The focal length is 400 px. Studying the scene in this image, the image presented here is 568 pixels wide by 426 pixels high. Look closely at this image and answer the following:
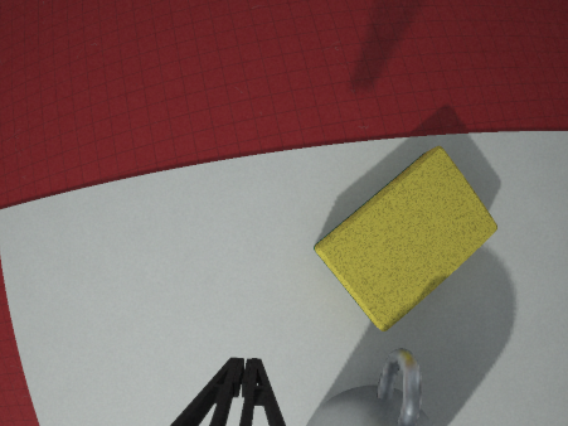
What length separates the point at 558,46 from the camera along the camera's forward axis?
25.4cm

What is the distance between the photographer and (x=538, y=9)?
0.255 metres

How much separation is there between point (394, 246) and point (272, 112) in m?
0.111

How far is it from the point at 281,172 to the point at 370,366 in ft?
0.442

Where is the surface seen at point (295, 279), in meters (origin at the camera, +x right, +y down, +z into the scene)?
(0.007, 0.040, 0.237)

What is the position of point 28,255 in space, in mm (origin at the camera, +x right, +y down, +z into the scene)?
(-178, 25, 234)

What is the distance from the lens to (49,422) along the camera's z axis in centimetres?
22.8

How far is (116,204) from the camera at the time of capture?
237 mm

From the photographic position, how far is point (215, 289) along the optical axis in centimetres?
23.6

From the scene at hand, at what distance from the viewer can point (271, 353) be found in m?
0.235

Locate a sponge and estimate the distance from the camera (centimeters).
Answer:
(407, 238), 21.5 centimeters

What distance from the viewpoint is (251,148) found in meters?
0.244

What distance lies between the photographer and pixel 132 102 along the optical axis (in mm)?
244
